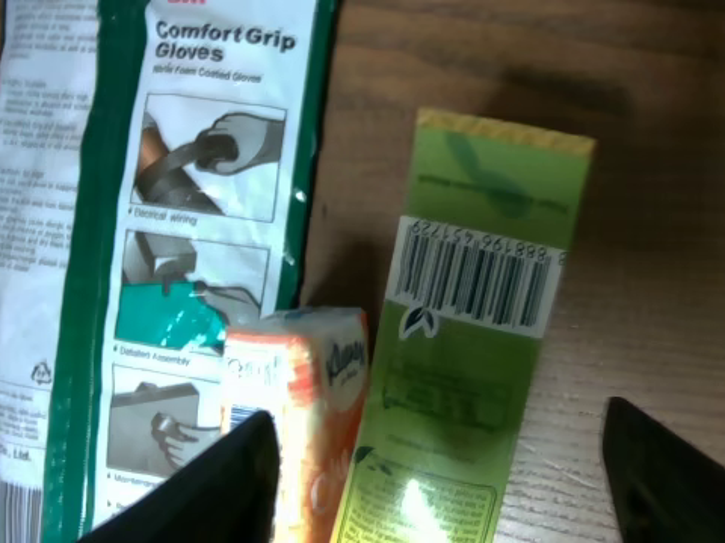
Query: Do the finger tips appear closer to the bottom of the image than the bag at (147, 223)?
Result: Yes.
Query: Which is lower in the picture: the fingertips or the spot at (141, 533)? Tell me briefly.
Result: The spot at (141, 533) is lower in the picture.
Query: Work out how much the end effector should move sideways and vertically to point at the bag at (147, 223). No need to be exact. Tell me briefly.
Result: 0.10 metres left and 0.02 metres up, then it's aligned.
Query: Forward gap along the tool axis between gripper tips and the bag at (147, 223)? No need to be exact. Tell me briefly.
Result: Approximately 0.09 metres.
